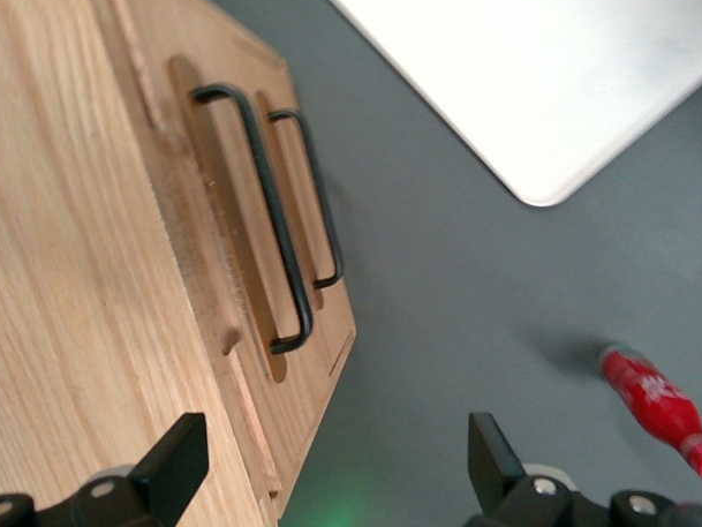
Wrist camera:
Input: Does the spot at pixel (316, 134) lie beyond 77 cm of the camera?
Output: No
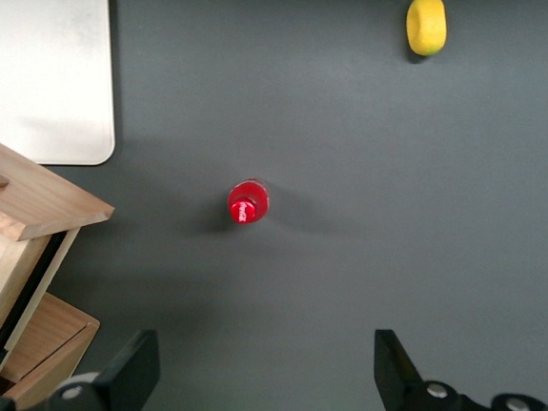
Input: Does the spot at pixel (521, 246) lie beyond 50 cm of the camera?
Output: Yes
